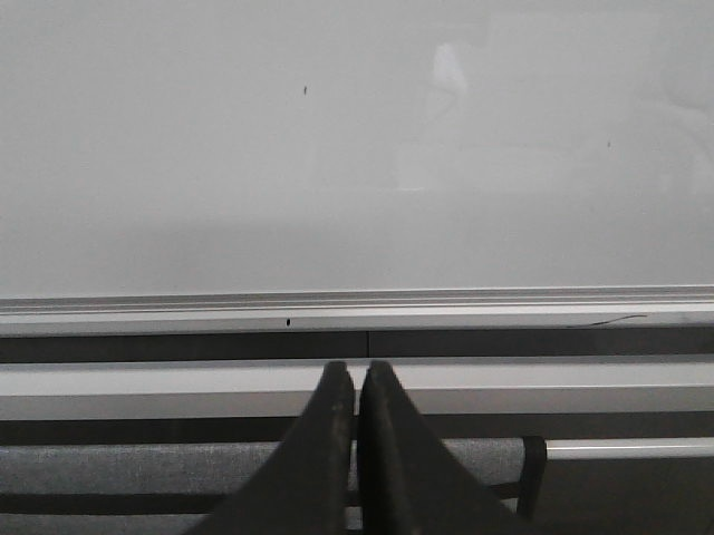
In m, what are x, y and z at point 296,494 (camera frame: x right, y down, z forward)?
(-0.007, 0.030, 0.067)

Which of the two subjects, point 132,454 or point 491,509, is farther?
point 132,454

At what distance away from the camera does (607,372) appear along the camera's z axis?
0.295 metres

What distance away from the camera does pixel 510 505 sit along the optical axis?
315mm

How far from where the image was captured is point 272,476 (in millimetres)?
71

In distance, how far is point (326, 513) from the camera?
2.50 inches

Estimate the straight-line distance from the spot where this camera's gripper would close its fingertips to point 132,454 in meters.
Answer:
0.220

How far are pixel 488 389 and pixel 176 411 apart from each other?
0.161 m

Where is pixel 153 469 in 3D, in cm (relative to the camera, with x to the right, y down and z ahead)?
(-10.9, 12.0, 29.6)

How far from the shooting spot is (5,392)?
27.7 cm

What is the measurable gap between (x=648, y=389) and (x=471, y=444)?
0.317 feet

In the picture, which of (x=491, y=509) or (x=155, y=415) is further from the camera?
(x=155, y=415)

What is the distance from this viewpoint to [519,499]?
12.44 inches

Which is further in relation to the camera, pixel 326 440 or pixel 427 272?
pixel 427 272

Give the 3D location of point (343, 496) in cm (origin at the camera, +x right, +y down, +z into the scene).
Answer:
(-0.2, 3.1, 6.9)

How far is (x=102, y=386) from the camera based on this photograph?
0.933 feet

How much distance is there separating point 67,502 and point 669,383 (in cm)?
32.9

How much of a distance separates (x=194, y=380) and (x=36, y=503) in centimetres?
11.7

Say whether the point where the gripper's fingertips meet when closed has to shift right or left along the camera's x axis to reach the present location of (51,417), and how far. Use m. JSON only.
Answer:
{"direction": "left", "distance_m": 0.157}

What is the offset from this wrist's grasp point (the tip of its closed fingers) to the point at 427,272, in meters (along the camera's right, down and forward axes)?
(0.039, -0.018, 0.187)

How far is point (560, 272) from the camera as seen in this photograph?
0.995ft

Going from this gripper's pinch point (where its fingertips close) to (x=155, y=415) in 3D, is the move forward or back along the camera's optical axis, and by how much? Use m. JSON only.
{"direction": "forward", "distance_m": 0.168}

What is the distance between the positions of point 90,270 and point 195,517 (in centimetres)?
15.1

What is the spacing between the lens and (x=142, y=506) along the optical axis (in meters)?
0.307

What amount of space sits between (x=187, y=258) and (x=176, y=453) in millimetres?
101
